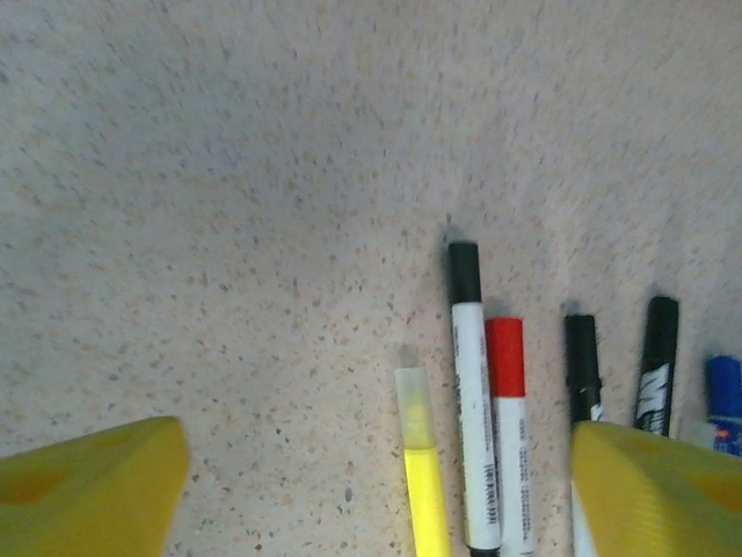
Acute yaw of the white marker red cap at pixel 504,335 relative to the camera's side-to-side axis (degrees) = 90
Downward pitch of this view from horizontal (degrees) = 71
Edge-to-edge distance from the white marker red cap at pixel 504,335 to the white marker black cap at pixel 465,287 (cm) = 1
